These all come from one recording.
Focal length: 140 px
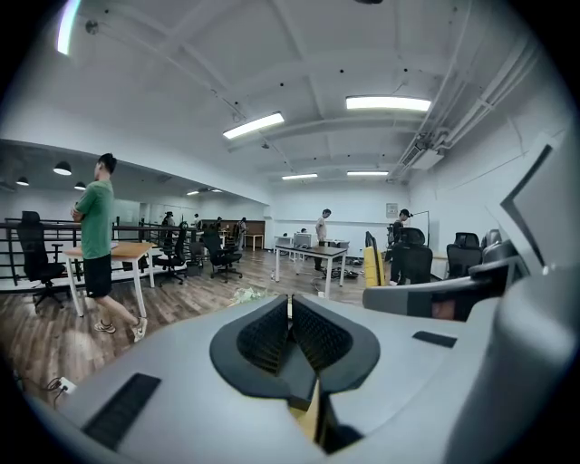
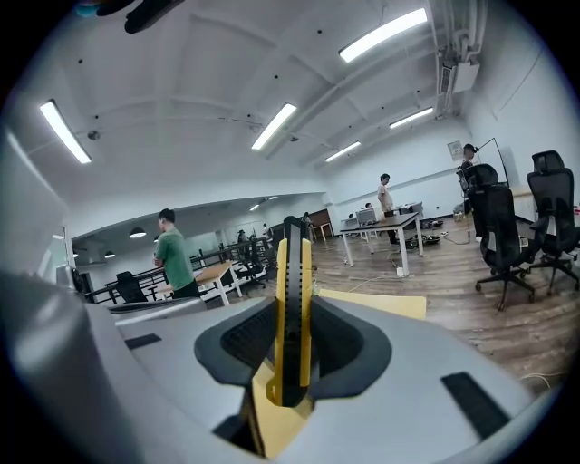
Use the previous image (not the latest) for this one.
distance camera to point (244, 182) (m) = 4.40
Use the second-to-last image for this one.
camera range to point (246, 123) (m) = 1.82
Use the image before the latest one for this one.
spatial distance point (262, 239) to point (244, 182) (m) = 2.69
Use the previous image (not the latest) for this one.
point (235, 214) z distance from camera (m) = 6.48
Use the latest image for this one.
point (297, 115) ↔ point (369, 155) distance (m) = 3.13
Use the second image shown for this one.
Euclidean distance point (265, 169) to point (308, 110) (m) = 2.05
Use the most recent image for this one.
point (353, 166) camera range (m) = 4.73
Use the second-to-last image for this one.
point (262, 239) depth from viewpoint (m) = 6.15
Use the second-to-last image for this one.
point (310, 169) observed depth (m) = 4.54
